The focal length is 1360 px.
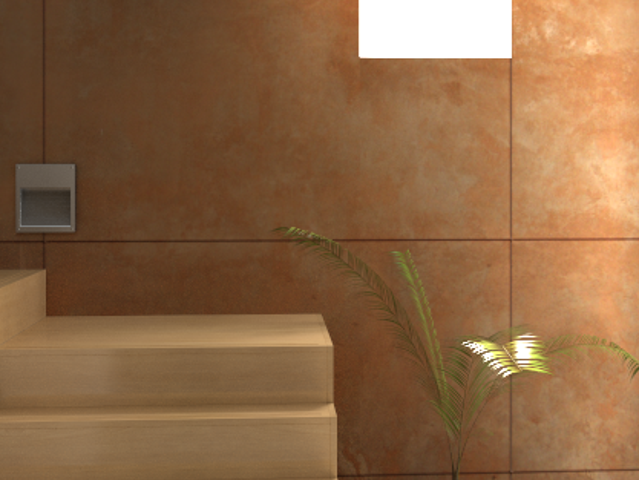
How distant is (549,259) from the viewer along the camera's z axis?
534cm

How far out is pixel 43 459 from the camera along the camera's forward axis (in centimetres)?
405

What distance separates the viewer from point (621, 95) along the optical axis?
5.32 metres

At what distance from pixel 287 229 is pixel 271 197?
0.14 m

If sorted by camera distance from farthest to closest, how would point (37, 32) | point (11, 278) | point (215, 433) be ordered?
point (37, 32) > point (11, 278) > point (215, 433)

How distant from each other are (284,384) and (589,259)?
5.27 ft

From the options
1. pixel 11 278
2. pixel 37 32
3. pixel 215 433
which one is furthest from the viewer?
pixel 37 32

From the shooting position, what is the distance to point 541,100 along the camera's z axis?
531cm

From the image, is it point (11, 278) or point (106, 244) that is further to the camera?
point (106, 244)

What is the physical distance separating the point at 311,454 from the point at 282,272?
4.38ft

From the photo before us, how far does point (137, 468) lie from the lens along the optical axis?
4.06 m

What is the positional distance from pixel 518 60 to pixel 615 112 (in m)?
0.44

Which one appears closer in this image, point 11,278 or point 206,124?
point 11,278

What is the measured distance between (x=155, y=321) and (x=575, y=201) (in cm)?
169

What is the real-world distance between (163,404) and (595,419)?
192cm

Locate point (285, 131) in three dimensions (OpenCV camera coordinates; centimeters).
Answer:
(-13, -42, 527)

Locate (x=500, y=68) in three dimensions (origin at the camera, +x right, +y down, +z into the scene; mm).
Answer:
(712, -676, 5297)

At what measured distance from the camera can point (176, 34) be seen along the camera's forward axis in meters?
5.24

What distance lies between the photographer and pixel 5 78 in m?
5.23

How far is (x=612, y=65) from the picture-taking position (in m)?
5.31

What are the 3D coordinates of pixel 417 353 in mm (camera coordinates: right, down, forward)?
(362, 415, 5005)

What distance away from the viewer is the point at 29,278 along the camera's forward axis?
4919mm

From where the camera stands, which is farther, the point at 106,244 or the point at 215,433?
the point at 106,244
